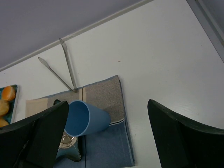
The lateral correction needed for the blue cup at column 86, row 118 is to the left.
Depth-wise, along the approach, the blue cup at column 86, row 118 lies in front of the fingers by 10.2 cm.
